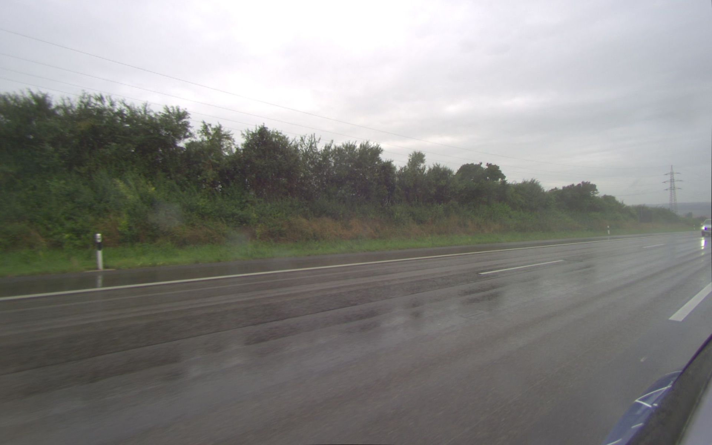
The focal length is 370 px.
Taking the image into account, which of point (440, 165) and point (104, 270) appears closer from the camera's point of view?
point (104, 270)

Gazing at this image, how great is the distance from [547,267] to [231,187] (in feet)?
51.9

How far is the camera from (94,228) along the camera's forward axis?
13463 mm

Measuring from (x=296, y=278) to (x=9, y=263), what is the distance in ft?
30.7

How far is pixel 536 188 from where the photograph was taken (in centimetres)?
4281

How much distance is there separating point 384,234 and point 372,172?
514 cm

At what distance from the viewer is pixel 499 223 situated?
33.3 metres

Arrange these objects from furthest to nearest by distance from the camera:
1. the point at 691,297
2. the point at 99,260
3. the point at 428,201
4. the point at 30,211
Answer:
the point at 428,201 → the point at 30,211 → the point at 99,260 → the point at 691,297

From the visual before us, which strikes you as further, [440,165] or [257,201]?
[440,165]

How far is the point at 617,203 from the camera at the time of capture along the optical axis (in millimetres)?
61228

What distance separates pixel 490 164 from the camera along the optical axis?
35239 mm

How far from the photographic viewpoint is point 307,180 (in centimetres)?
2440

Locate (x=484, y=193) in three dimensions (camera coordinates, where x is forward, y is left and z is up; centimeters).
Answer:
(3667, -1326, 244)

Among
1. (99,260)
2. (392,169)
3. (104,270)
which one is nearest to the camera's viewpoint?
(104,270)

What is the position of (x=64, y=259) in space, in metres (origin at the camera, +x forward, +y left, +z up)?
(11.99, 9.35, -1.30)

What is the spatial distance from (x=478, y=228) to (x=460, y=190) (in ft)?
16.2

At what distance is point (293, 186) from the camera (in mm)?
23130

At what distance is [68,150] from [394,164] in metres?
21.5

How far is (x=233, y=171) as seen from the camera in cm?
2091

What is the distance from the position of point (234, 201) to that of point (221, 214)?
137 centimetres

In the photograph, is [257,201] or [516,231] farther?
[516,231]

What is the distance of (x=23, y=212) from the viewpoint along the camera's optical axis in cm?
1352

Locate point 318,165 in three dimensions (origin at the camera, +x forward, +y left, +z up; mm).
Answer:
(25249, 2249, 3481)
